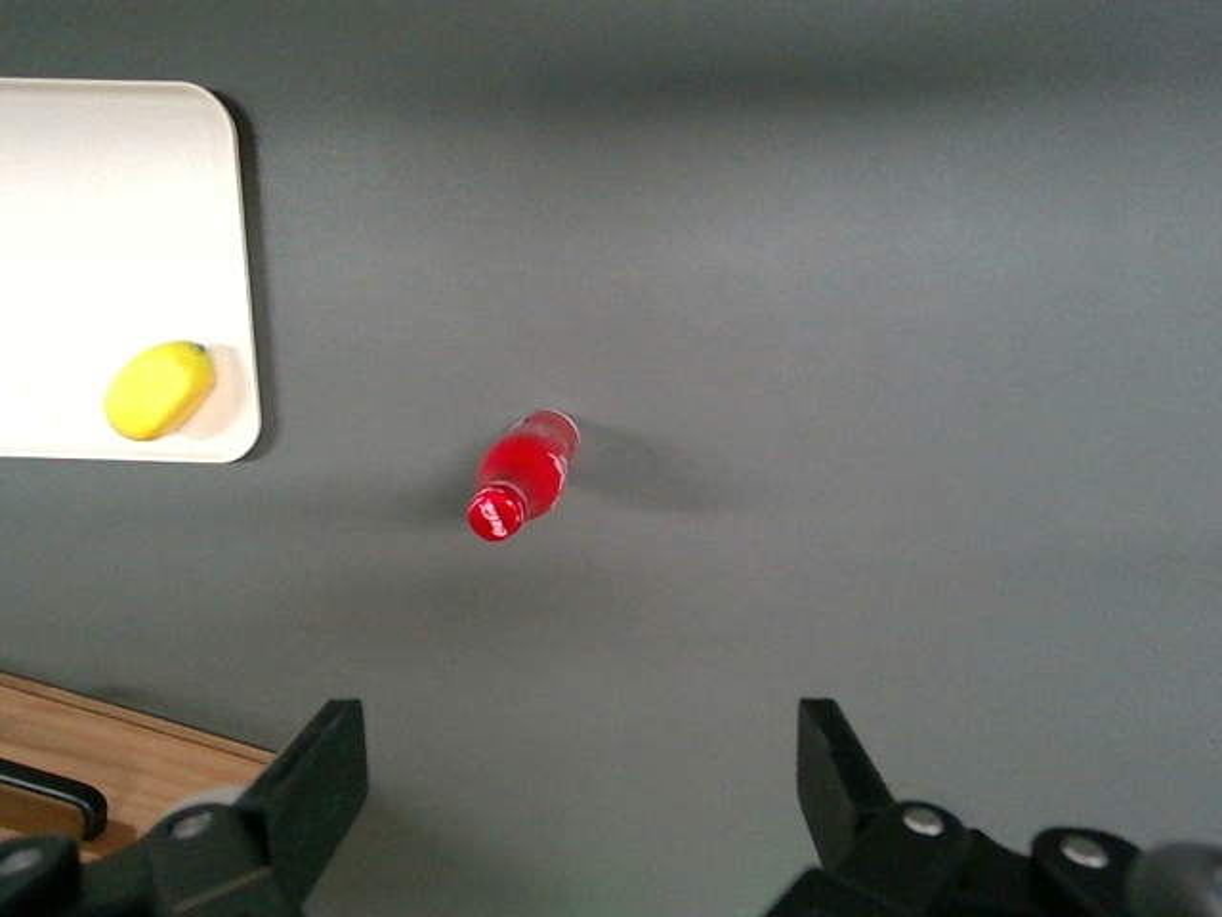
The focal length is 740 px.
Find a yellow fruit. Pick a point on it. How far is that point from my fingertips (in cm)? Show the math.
Where the fingertips would meet: at (573, 712), depth ≈ 15.5 cm
Yellow fruit: at (163, 383), depth ≈ 50.2 cm
Forward = object depth - fingertip depth = 50.2 - 15.5 = 34.7 cm
Right of the fingertips ≈ -30.4 cm
Down from the fingertips ≈ -10.6 cm
Total distance = sqrt(forward^2 + right^2 + down^2) = sqrt(34.7^2 + (-30.4)^2 + (-10.6)^2) = 47.3 cm
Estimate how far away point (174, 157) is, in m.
0.51
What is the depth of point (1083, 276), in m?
0.51
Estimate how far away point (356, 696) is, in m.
0.60
